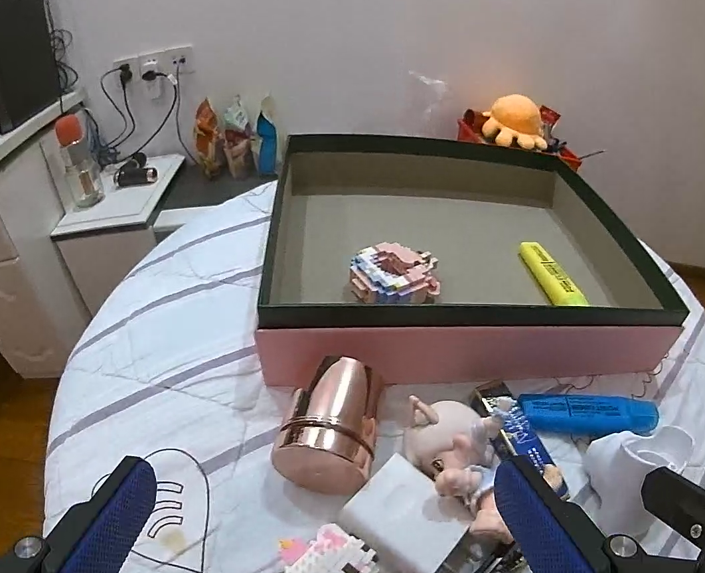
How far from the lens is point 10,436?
2.787ft

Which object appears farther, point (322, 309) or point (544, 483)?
point (322, 309)

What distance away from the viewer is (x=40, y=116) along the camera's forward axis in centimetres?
76.8

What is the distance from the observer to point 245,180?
1094mm

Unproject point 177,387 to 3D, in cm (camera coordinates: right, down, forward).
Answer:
(-10.2, 5.7, 21.7)

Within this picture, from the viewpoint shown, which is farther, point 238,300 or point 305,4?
point 305,4

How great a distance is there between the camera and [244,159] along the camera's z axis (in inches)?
42.90

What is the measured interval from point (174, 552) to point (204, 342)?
5.21 inches

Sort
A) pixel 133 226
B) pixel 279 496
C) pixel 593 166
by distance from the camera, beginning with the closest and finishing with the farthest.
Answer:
pixel 279 496, pixel 133 226, pixel 593 166

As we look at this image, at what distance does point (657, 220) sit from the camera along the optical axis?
1.432m

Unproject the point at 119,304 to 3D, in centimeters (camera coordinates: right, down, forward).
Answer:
(-17.3, 0.9, 27.1)

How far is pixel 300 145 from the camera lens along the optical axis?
0.369 meters

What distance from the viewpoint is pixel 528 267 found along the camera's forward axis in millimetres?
322

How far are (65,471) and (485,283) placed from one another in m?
0.310

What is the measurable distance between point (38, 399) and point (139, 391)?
1.164m

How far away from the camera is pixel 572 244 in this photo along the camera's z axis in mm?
359

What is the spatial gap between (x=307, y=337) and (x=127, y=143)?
1241 mm

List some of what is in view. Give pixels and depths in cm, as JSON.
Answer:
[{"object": "pink box", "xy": [465, 350], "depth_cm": 21.7}, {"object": "round counter", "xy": [172, 370], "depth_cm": 22.6}, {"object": "small doll", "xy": [448, 443], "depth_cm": 16.8}, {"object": "rose-gold cylinder", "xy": [332, 423], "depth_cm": 16.8}, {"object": "white flat block", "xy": [401, 526], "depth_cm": 15.1}, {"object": "yellow highlighter", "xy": [552, 273], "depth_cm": 29.4}]
